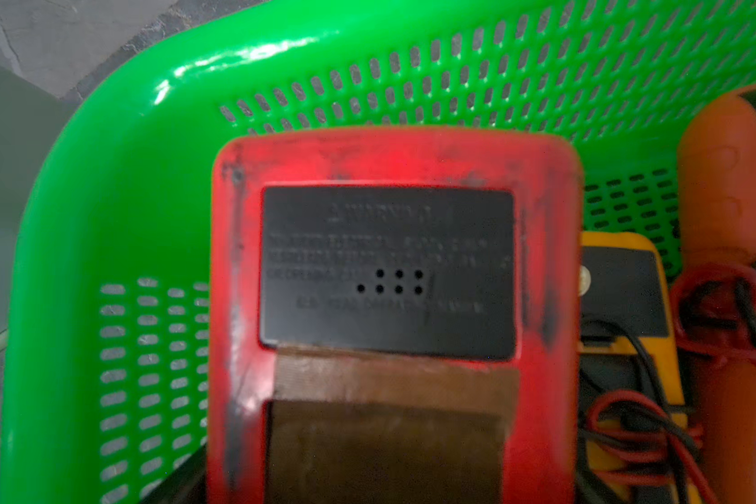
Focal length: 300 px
Q: Keeping the yellow meter at [622, 277] where it is, which way must the red multimeter at [392, 282] be moved to reach it, right or left?
A: Right
Q: Which way, closer to the camera or farther from it, must the red multimeter at [392, 282] be carried to arrive at the yellow meter at [622, 277]?
A: Farther
